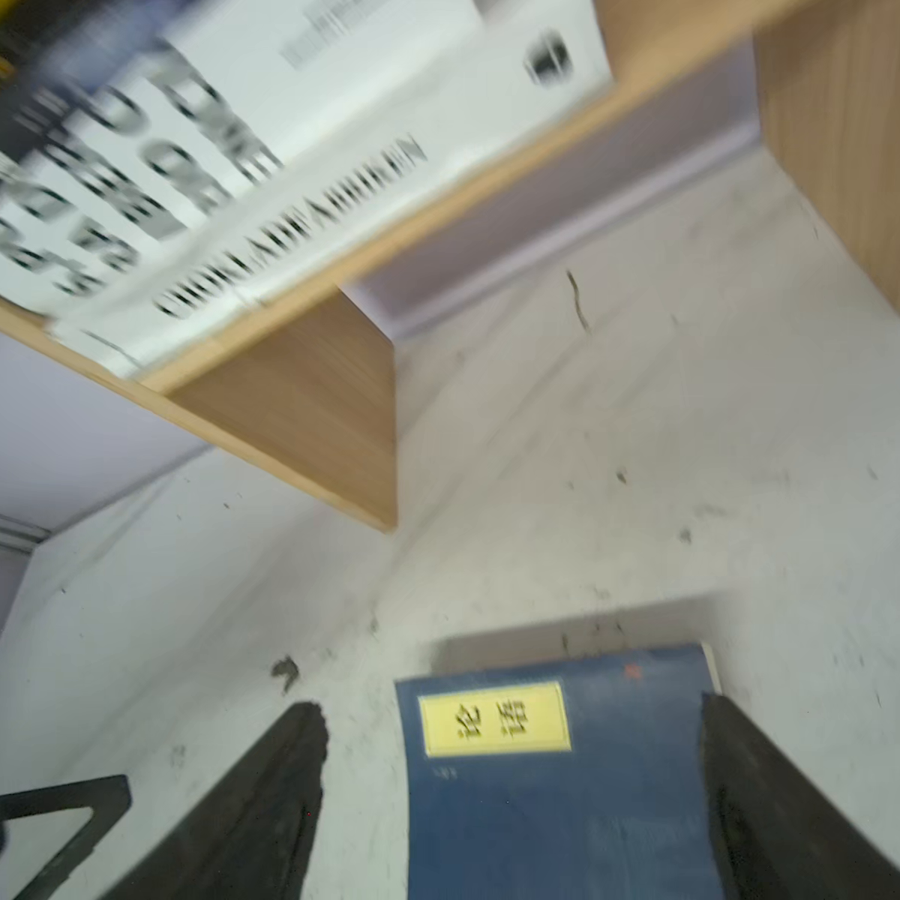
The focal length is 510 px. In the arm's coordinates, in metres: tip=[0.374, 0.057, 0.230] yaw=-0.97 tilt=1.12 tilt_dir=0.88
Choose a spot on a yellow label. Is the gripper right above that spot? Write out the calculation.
Yellow label: pixel (499, 720)
Where the gripper would land: (710, 766)
Gap right in the image ~ -0.106 m
Gap up in the image ~ 0.023 m
Image right, in the arm's axes = (cos(yaw), sin(yaw)) = (cos(-0.97), sin(-0.97)) = (0.565, -0.825)
Image up, in the arm's axes = (-sin(yaw), cos(yaw)) = (0.825, 0.565)
Move = gap right * image right + gap up * image up = -0.106 * (0.565, -0.825) + 0.023 * (0.825, 0.565) = (-0.041, 0.100) m
Goal = tip + move = (0.374, 0.057) + (-0.041, 0.100) = (0.333, 0.157) m
Distance to move = sqrt((-0.041)**2 + 0.100**2) = 0.108 m
Lined up (within 0.02 m)? 0.108 >= 0.02, so no
